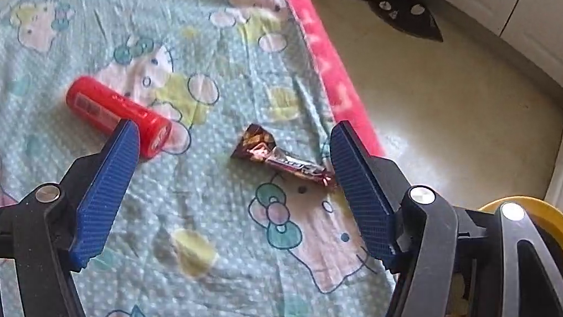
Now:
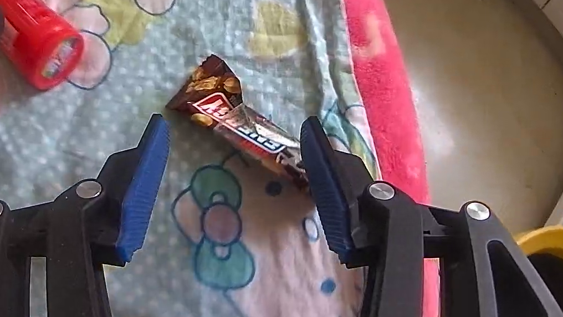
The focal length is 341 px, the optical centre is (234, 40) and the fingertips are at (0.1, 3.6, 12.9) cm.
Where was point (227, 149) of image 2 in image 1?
[272, 173]
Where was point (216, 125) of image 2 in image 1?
[265, 160]
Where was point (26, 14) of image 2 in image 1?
[133, 112]
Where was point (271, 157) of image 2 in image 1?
[299, 171]
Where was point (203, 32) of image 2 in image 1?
[242, 112]
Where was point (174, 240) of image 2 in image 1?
[253, 228]
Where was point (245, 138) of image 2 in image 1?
[282, 164]
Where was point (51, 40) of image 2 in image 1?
[156, 127]
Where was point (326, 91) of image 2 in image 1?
[320, 134]
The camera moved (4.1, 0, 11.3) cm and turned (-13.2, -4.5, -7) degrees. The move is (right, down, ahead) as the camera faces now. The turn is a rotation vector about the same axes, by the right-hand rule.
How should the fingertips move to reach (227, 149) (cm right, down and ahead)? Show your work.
In image 1: (272, 173)
Lens distortion: small
Corrected for the turn = (272, 173) rotated by (13.2, 4.5, 7) degrees = (285, 95)
Shift in x = 285 - 227 = 58 px
Pixels from centre = 285 - 234 = 51 px
Depth = (focal length × move right - pixels from centre × move ahead) / shift = (341 × 4.1 - 51 × 11.3) / 58 = (1398.1 - 576.3) / 58 = 821.8 / 58 = 14.2 cm
Right of the camera ≈ -0.3 cm
Down from the camera ≈ 4.7 cm
Offset = (right, down, depth) - fingertips = (-0.3, 4.7, 14.2) - (0.1, 3.6, 12.9) = (-0.4, 1.1, 1.3) cm
Would the fingertips close on that exact spot? maybe
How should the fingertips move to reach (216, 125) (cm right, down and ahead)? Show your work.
In image 1: (265, 160)
Lens distortion: small
Corrected for the turn = (265, 160) rotated by (13.2, 4.5, 7) degrees = (280, 82)
Shift in x = 280 - 216 = 64 px
Pixels from centre = 280 - 234 = 46 px
Depth = (focal length × move right - pixels from centre × move ahead) / shift = (341 × 4.1 - 46 × 11.3) / 64 = (1398.1 - 519.8) / 64 = 878.3 / 64 = 13.7 cm
Right of the camera = (x - centre x) × depth / focal length = (216 - 234) × 13.7 / 341 = -0.7 cm
Down from the camera = (y - centre y) × depth / focal length = (125 - 40) × 13.7 / 341 = 3.4 cm
Offset = (right, down, depth) - fingertips = (-0.7, 3.4, 13.7) - (0.1, 3.6, 12.9) = (-0.8, -0.2, 0.8) cm
Would the fingertips close on that exact spot? maybe
